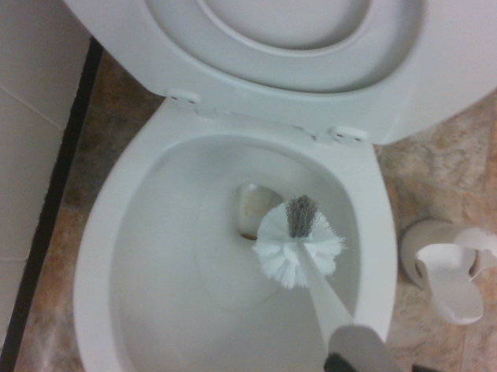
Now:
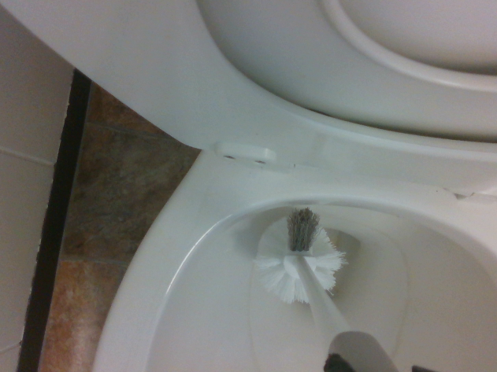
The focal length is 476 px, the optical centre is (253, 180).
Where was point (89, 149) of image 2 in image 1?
[90, 125]
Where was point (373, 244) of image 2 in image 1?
[289, 196]
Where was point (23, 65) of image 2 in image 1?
[50, 53]
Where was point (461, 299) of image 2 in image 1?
[329, 218]
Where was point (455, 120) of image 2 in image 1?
[282, 75]
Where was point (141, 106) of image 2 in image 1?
[125, 60]
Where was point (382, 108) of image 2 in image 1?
[246, 66]
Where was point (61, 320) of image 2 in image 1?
[57, 254]
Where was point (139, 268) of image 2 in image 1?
[119, 171]
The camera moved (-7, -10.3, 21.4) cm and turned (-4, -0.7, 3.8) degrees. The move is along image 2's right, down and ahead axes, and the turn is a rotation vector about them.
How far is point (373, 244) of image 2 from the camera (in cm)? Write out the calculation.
Match in image 1: (289, 196)
Lens distortion: small
Corrected for the turn = (289, 196) rotated by (4, 0.7, -3.8) degrees = (295, 160)
Shift in y = 160 − 244 = -84 px
Pixels from centre = 160 − 180 = -20 px
Depth = (focal length × move down − pixels from centre × move ahead) / shift = (476 × (-10.3) − (-20) × 21.4) / (-84) = (-4902.8 − (-428)) / (-84) = -4474.8 / (-84) = 53.3 cm
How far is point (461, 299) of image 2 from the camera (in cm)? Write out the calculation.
Match in image 1: (329, 218)
Lens distortion: small
Corrected for the turn = (329, 218) rotated by (4, 0.7, -3.8) degrees = (336, 179)
Shift in x = 336 − 461 = -125 px
Pixels from centre = 336 − 253 = 83 px
Depth = (focal length × move right − pixels from centre × move ahead) / shift = (476 × (-7) − 83 × 21.4) / (-125) = (-3332 − 1776.2) / (-125) = -5108.2 / (-125) = 40.9 cm
